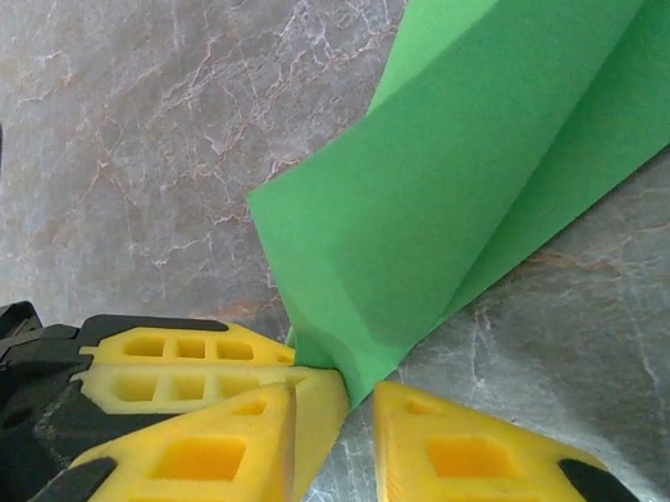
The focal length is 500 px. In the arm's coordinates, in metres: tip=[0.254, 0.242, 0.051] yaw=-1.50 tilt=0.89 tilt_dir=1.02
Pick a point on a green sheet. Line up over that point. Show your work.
Green sheet: at (564, 42)
Going straight down, the gripper lands at: (440, 368)
Error right in the image ≈ 0.032 m
Error up in the image ≈ 0.068 m
Image right, in the arm's axes = (cos(yaw), sin(yaw)) = (cos(-1.50), sin(-1.50)) = (0.071, -0.997)
Image up, in the arm's axes = (-sin(yaw), cos(yaw)) = (0.997, 0.071)
Move = error right × image right + error up × image up = 0.032 × (0.071, -0.997) + 0.068 × (0.997, 0.071) = (0.070, -0.027) m
New position = tip + move = (0.254, 0.242) + (0.070, -0.027) = (0.324, 0.215) m
Length of the move = √(0.070² + (-0.027)²) = 0.075 m
Lined up to begin with (within 0.02 m)? 0.075 ≥ 0.02, so no
